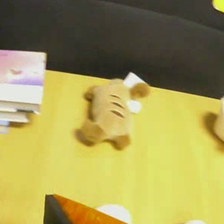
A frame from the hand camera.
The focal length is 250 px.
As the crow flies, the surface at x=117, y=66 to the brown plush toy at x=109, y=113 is 32.4 cm.
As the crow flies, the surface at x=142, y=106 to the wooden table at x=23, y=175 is 39.7 cm.
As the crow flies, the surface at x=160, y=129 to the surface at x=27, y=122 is 33.4 cm.
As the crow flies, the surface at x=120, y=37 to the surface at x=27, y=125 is 43.1 cm.
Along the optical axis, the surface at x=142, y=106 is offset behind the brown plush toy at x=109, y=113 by 15.5 cm.
